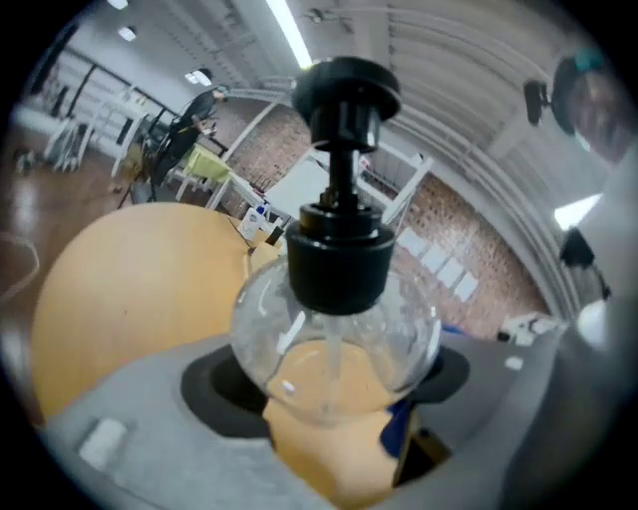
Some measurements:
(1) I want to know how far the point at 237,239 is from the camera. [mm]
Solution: 501mm
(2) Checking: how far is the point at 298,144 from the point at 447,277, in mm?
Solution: 2759mm
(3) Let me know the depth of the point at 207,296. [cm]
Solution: 24.3cm
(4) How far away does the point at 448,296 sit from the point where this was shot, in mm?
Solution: 1409mm
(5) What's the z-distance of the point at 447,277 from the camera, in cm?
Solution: 142.5cm
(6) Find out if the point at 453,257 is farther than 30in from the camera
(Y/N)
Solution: Y
